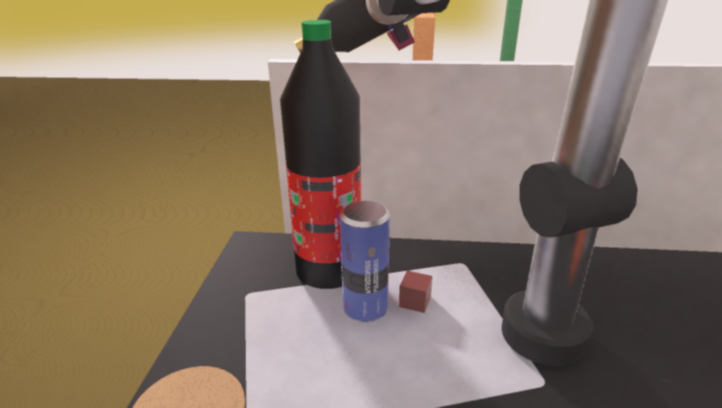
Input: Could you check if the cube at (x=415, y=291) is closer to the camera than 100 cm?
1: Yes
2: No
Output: 1
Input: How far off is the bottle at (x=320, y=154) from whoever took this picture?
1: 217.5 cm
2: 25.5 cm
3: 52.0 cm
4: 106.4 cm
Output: 3
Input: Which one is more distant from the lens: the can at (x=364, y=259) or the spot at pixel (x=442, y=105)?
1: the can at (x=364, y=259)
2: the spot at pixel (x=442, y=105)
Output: 2
